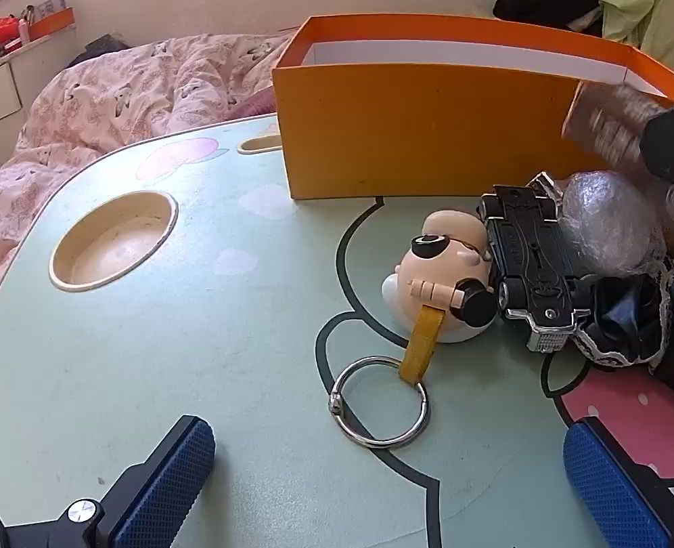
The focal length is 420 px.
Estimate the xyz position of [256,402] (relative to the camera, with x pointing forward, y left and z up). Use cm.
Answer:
(12.8, 2.6, -4.0)

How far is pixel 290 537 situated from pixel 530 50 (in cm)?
30.9

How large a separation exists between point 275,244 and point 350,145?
55 mm

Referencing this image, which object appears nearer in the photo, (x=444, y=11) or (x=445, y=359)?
(x=445, y=359)

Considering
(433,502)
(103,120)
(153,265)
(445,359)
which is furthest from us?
(103,120)

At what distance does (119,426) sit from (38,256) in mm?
141

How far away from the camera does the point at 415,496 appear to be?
0.10 m

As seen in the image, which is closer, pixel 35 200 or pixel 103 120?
pixel 35 200

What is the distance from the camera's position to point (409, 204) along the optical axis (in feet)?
0.64

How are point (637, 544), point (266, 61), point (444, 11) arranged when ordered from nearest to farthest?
1. point (637, 544)
2. point (266, 61)
3. point (444, 11)

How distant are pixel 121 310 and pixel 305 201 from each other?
4.01 inches

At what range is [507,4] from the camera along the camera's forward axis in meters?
1.11

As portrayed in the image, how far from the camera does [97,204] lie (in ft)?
0.76

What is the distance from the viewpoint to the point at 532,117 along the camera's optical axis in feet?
0.52

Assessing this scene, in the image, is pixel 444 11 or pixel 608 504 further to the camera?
pixel 444 11

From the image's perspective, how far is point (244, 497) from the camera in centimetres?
10.5

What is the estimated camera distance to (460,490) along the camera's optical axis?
0.329 ft

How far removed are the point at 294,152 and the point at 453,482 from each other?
150 millimetres

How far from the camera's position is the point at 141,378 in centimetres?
13.7

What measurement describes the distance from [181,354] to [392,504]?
9.1 cm

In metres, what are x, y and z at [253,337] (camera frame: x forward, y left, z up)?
(0.147, 0.030, -0.022)

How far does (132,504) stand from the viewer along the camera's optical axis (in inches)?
2.76

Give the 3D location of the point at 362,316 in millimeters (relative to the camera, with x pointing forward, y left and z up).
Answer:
(149, -9, -15)
